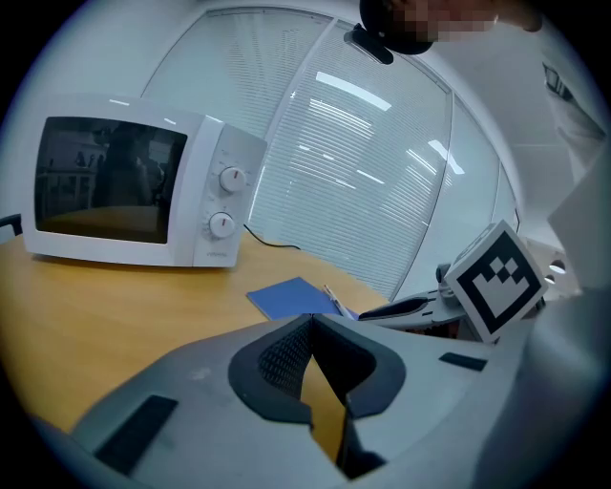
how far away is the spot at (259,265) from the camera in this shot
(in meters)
0.342 m
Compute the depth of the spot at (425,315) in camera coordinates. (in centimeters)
10.4 cm
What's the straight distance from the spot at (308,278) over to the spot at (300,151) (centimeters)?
59.7 cm
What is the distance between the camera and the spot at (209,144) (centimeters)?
15.2 cm
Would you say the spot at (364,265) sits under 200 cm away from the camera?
yes
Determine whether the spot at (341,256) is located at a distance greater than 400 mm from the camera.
yes
